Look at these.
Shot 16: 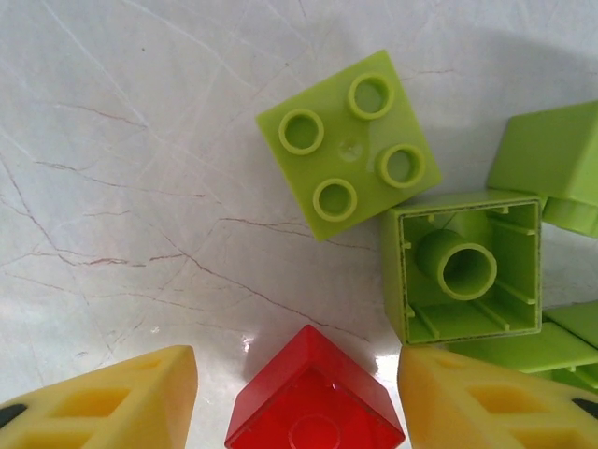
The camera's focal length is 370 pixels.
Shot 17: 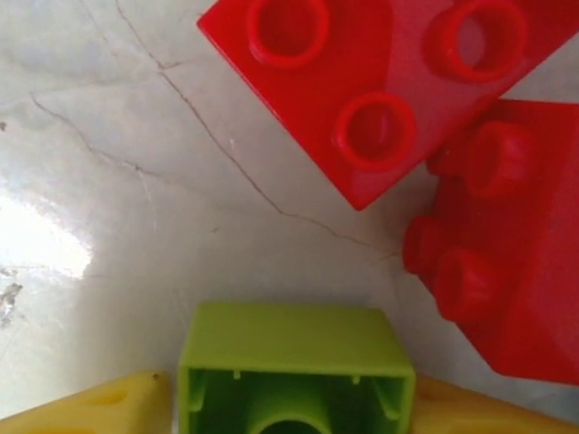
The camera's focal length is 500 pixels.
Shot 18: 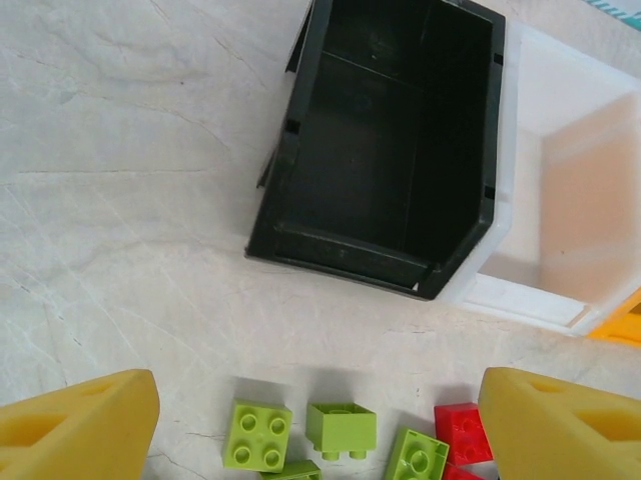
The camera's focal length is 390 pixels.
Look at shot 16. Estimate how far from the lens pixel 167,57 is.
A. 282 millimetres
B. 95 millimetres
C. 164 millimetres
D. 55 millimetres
B. 95 millimetres
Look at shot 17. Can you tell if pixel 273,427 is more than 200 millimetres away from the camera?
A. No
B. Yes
A. No
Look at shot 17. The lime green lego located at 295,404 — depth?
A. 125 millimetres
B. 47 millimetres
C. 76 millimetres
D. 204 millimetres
C. 76 millimetres
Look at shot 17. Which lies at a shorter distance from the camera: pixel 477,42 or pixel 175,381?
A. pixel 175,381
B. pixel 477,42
B. pixel 477,42
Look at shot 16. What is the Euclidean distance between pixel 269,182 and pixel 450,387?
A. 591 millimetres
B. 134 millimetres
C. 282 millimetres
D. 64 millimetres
D. 64 millimetres
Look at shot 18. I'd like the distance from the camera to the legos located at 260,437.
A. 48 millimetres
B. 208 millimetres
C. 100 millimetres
B. 208 millimetres
